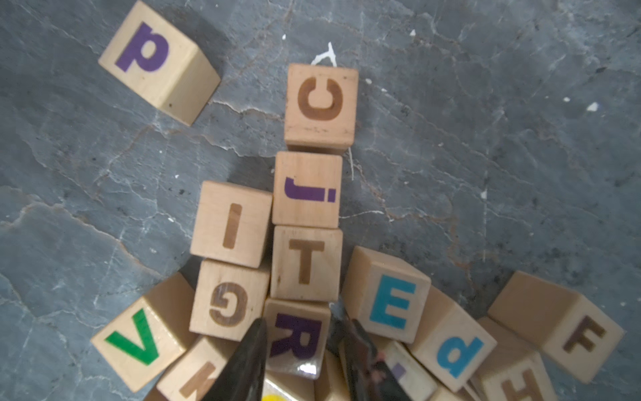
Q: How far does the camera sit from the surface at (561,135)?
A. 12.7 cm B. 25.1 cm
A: A
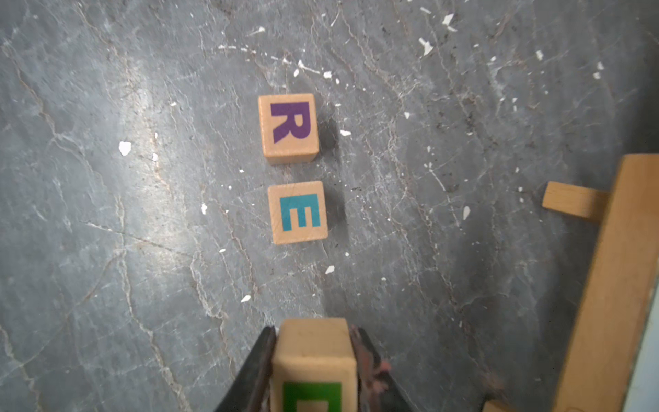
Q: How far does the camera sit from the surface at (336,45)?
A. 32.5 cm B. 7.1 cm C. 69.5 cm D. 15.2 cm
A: D
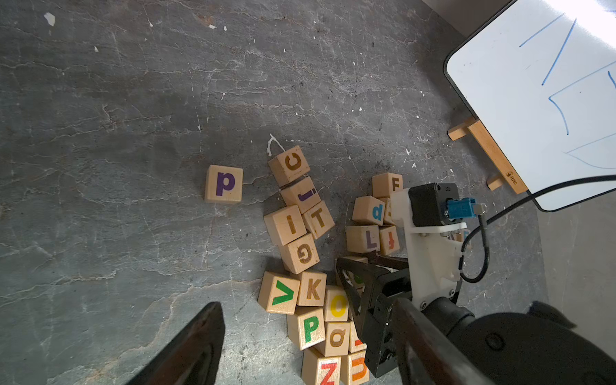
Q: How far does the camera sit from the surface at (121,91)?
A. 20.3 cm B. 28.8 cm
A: A
